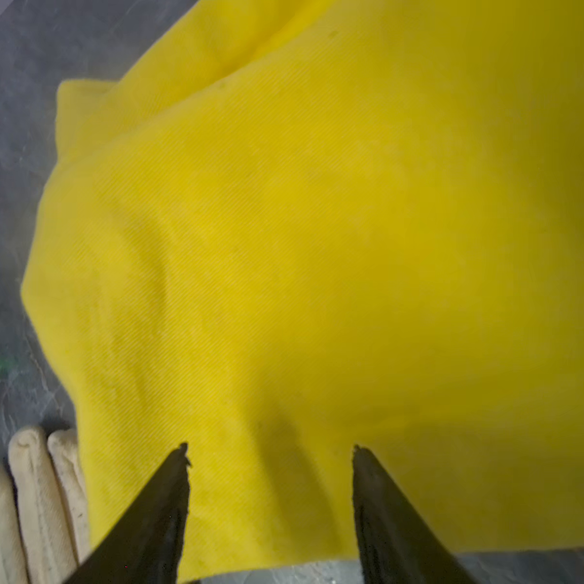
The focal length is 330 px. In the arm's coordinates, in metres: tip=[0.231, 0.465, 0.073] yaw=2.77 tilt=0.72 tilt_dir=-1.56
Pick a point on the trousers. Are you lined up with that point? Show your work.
Trousers: at (379, 242)
Where the gripper would land if lowered vertically: (288, 449)
Offset right in the picture ≈ 0.035 m
Offset up in the picture ≈ 0.070 m
Picture right, in the arm's axes = (cos(yaw), sin(yaw)) = (cos(2.77), sin(2.77)) = (-0.932, 0.363)
Picture up, in the arm's axes = (-sin(yaw), cos(yaw)) = (-0.363, -0.932)
Move = offset right · picture right + offset up · picture up = 0.035 · (-0.932, 0.363) + 0.070 · (-0.363, -0.932) = (-0.058, -0.053) m
Target = tip + move = (0.231, 0.465) + (-0.058, -0.053) = (0.173, 0.412) m
Length of the move = √((-0.058)² + (-0.053)²) = 0.079 m
Lined up (within 0.02 m)? 0.079 ≥ 0.02, so no
